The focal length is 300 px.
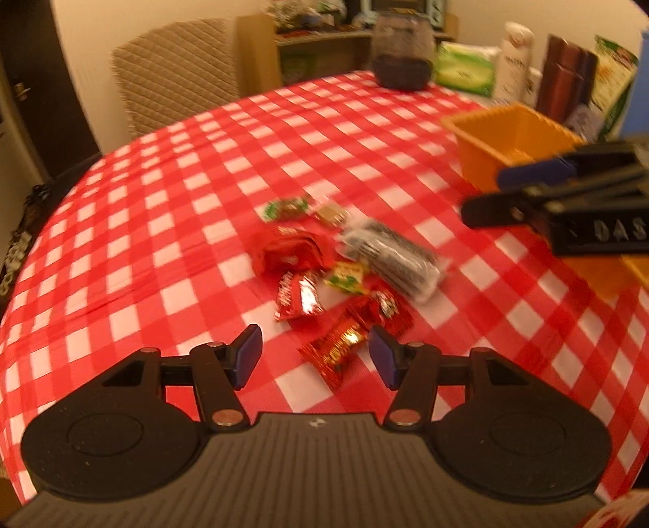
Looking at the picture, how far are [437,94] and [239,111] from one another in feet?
1.228

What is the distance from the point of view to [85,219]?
31.6cm

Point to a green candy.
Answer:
(285,208)

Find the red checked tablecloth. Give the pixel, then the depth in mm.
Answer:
[170,228], 284 mm

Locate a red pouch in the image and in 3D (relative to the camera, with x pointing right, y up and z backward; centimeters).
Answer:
[289, 254], at (-2.0, 0.1, -22.5)

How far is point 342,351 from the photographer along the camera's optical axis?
0.176 metres

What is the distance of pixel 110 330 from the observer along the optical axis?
20.7 cm

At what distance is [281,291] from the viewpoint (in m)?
0.212

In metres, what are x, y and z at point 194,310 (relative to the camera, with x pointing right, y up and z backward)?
(-0.094, -0.042, -0.218)

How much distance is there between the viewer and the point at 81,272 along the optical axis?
10.00 inches

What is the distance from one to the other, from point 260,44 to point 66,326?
106.2 cm

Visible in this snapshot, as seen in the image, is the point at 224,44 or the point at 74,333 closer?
the point at 74,333

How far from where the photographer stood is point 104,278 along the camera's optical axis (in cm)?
24.6

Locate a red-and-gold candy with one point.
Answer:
(335, 352)

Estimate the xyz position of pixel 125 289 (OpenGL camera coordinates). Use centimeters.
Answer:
(-17.3, -3.0, -23.5)

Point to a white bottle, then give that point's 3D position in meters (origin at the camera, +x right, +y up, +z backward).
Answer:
(513, 61), at (0.369, 0.363, -0.385)

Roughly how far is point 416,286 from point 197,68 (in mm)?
1065

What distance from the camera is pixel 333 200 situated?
10.89 inches

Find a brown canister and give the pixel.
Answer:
[566, 77]

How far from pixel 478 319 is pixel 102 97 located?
1404 mm

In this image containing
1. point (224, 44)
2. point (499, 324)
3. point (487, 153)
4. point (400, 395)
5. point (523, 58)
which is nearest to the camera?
point (400, 395)

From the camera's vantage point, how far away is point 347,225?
10.53 inches
